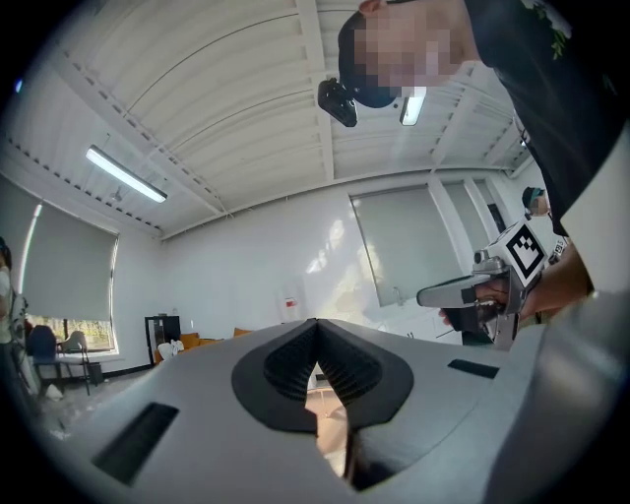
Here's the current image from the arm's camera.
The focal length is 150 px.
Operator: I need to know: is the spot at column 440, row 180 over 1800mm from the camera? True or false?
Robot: True.
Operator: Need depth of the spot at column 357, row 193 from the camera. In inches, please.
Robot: 96.7
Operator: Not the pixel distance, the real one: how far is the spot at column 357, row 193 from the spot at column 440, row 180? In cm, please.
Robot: 172.6
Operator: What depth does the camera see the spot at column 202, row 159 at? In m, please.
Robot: 1.526
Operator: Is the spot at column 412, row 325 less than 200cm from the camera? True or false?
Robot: True.
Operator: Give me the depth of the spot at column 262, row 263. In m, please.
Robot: 2.239
